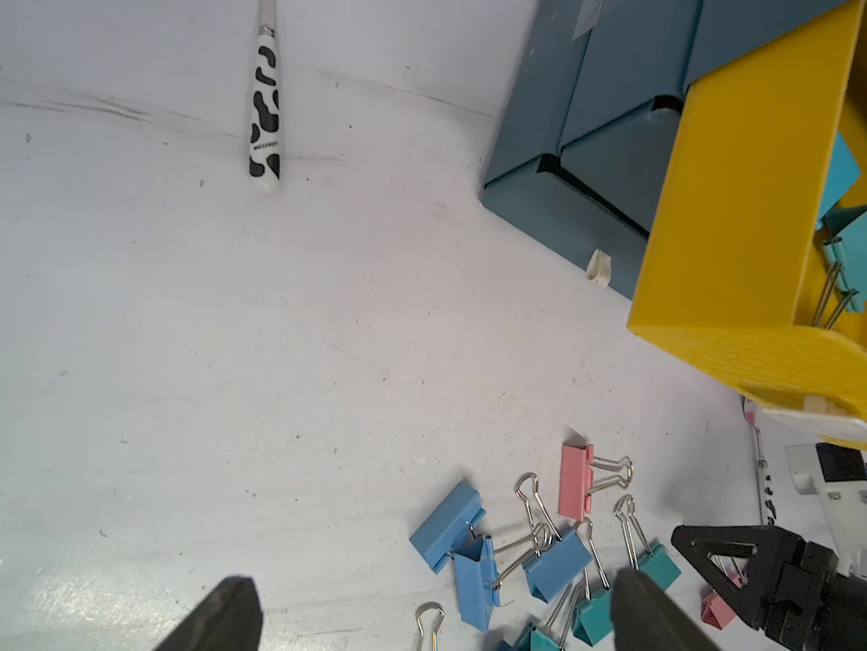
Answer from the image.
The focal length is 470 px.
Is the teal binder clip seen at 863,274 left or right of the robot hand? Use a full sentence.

To center on the teal binder clip seen at 863,274, the arm must translate right.

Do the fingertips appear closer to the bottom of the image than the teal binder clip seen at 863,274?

Yes.

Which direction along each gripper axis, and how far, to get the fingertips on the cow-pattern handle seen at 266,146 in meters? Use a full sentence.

Seen from the gripper's frame, the fingertips reach the cow-pattern handle seen at 266,146 by moving 0.083 m left, 0.056 m up and 0.203 m forward.

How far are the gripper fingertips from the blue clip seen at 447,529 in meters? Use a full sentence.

The blue clip seen at 447,529 lies roughly 0.217 m from the fingertips.

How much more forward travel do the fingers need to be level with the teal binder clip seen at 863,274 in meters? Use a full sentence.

In the gripper's forward direction, the gap from the tips to the teal binder clip seen at 863,274 measures 0.167 m.

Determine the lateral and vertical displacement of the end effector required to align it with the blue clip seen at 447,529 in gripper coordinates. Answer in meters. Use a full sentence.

To line the gripper up with the blue clip seen at 447,529 in its own frame, it should move 0.017 m right and 0.155 m down.

